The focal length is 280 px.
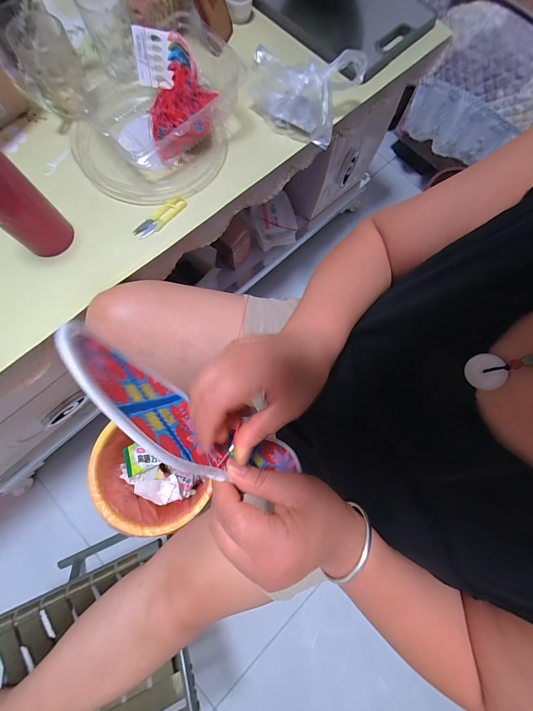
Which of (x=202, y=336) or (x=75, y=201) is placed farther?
(x=75, y=201)

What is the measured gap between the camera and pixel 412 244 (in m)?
0.276

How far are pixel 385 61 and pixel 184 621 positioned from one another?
1.039 m

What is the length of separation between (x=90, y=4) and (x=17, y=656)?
1206 millimetres

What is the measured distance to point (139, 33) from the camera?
16.12 inches

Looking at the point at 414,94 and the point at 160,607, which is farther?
the point at 414,94

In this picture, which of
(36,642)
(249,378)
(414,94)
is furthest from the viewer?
(414,94)

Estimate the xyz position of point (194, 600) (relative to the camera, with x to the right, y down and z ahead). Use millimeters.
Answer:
(-111, 378, 434)

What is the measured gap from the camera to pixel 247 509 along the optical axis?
0.190 m

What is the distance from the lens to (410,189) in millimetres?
1163

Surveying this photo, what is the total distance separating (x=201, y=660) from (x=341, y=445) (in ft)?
2.738

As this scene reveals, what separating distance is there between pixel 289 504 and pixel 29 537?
96.5 cm

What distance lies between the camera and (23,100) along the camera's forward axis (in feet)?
1.529

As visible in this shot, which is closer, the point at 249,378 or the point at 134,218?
the point at 249,378

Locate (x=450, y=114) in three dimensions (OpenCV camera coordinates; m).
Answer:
(0.567, -0.741, 0.864)

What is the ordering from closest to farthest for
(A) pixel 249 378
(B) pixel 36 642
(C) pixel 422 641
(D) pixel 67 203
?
(A) pixel 249 378 → (C) pixel 422 641 → (D) pixel 67 203 → (B) pixel 36 642

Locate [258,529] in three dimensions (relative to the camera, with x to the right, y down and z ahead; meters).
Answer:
(-0.005, 0.112, 0.181)

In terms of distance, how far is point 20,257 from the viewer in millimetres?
409

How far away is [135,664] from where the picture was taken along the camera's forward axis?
44.0 cm

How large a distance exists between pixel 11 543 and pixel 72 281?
82.9cm

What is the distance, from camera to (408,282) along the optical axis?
10.86 inches

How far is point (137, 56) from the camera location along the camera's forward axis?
42.1 cm

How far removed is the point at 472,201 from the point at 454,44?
92.1cm
